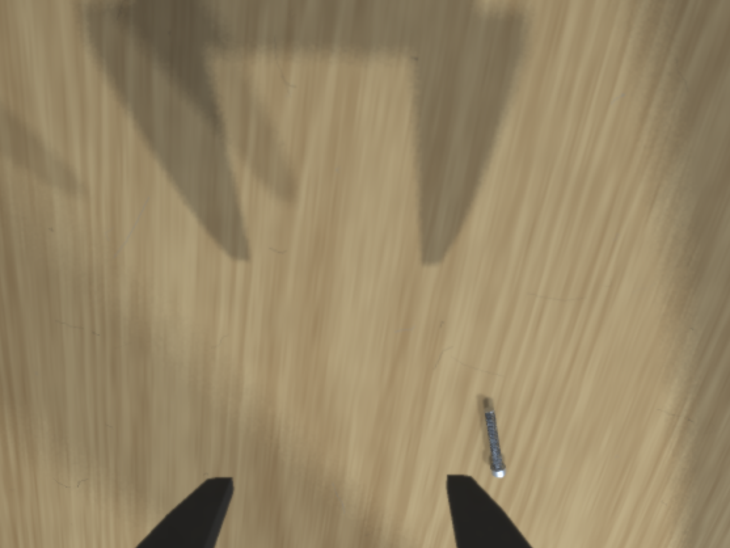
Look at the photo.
Estimate the distance between the camera and the bolt at (494,443). Report lengths in centimetres. 19.7
Straight-line distance, point (425,231) to the bolt at (494,443)? Report lengths in centimetres. 8.9
Point (425,231) closer than 28 cm to the lens? Return a boolean. true
Tell me how far into the scene point (195,122) sits, measured from the camera. Report lengths in centimetres. 16.8
Is the distance from the camera to point (417,540) greater than the distance to point (560,349)? Return a boolean. true
